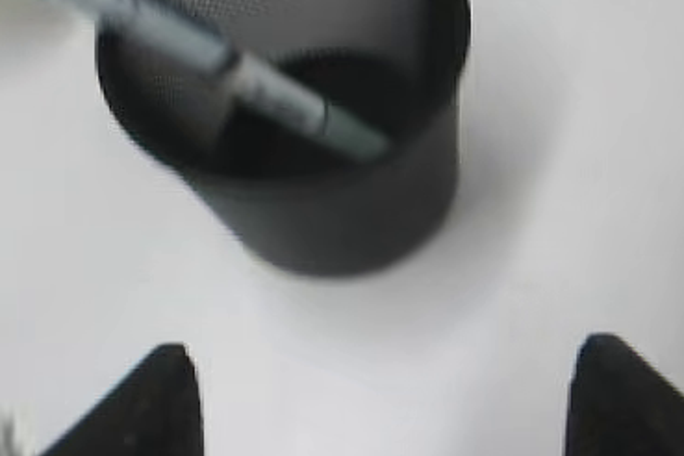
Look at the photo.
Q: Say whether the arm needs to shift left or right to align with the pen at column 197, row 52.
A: left
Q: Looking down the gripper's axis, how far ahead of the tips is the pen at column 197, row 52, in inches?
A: 4.7in
